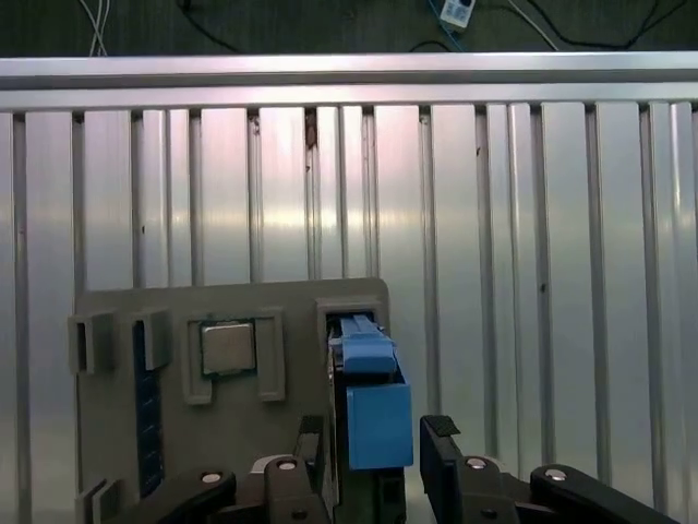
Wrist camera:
In camera coordinates, the point at column 364, row 118 has a depth of 306 mm.
Along the camera's viewing axis, the point at column 620, row 304 is 305 mm out.
Looking through the camera, the point at column 268, row 132 is about 299 mm away.
Between the point at column 275, row 499 and the point at column 425, row 151, the distance is 262 mm.
Depth comparison of the point at column 275, row 499 and the point at column 425, row 151: the farther is the point at column 425, row 151.
